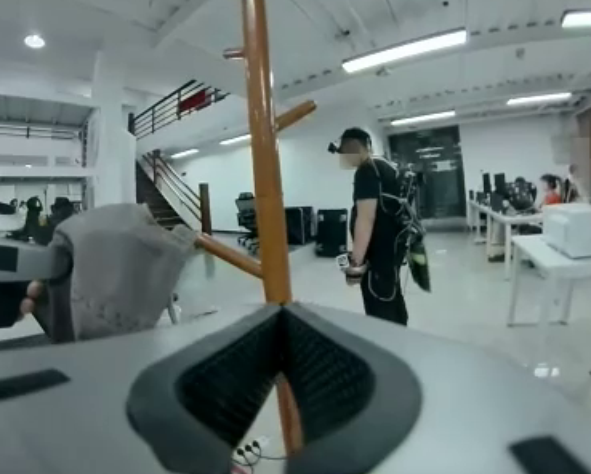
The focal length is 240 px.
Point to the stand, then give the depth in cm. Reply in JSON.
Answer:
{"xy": [261, 90], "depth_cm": 23.1}

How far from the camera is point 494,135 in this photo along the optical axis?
145.23 inches

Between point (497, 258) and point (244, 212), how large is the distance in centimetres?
430.7

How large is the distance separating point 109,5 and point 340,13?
2.009m

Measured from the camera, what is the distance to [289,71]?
2.619 meters

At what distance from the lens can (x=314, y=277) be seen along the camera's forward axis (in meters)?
3.587

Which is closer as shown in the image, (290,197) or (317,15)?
(317,15)

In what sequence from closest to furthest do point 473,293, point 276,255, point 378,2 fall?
point 276,255, point 378,2, point 473,293

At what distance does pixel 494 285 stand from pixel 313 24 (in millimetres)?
3357

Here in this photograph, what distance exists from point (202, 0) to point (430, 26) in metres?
2.209

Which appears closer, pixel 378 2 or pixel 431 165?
pixel 378 2

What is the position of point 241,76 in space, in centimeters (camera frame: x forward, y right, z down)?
(253.6, -68.8, -199.0)

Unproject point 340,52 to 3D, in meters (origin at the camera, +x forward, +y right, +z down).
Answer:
(2.219, 0.544, -2.077)

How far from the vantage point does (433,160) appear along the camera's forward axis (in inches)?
169.93

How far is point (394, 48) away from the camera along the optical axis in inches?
62.88

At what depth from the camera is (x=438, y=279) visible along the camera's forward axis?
2829 millimetres

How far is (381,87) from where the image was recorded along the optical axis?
10.341 feet

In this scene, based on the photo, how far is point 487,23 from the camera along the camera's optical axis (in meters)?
1.494
